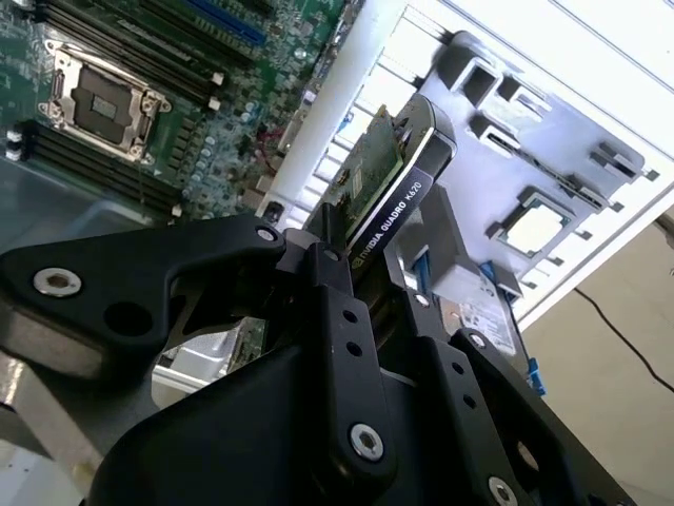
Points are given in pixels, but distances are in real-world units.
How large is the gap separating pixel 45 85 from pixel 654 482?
3.209m

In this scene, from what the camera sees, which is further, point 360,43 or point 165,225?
point 165,225

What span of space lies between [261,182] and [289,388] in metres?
0.303

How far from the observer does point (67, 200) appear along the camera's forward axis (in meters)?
0.383

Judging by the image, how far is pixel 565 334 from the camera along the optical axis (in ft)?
5.518

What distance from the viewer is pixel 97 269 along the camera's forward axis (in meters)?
0.071

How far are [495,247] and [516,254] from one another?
0.025 meters

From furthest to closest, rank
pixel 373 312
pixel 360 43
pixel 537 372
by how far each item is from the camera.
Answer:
pixel 537 372, pixel 360 43, pixel 373 312

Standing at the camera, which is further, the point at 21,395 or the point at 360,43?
the point at 360,43

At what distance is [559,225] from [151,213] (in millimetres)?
405

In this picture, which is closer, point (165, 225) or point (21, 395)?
point (21, 395)

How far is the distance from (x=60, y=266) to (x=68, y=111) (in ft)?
1.185

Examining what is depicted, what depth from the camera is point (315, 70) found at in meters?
0.325

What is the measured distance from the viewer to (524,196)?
404 mm

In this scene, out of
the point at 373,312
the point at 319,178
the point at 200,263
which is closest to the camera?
the point at 200,263

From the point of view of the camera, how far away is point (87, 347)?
61mm

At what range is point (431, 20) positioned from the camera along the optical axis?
0.327 meters

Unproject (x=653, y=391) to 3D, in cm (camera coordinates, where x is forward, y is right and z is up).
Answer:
(187.0, 144.2, -63.3)

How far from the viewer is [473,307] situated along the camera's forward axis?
379 mm

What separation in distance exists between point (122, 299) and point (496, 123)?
0.365 m

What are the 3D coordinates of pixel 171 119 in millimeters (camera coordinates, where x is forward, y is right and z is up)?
(358, -142, 114)

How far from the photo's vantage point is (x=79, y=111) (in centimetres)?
35.6

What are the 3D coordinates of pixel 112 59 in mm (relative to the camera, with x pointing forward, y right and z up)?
(330, -179, 154)
